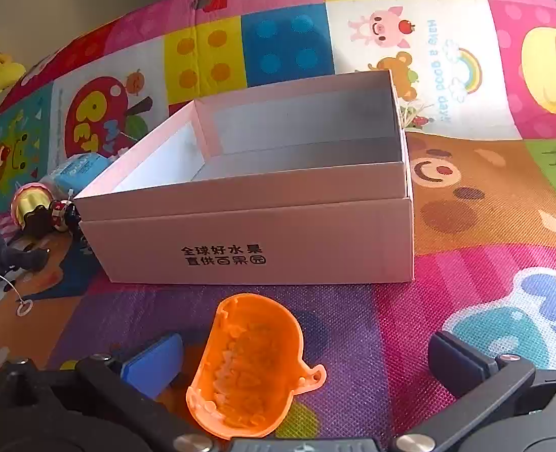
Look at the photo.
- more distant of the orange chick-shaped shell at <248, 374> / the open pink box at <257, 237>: the open pink box
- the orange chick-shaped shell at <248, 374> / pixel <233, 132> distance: 28.9cm
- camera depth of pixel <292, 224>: 18.0cm
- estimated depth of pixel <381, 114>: 32.4cm
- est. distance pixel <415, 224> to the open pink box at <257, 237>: 10.2cm
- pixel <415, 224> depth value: 22.4cm
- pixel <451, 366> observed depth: 10.3cm
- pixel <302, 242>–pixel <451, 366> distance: 9.9cm
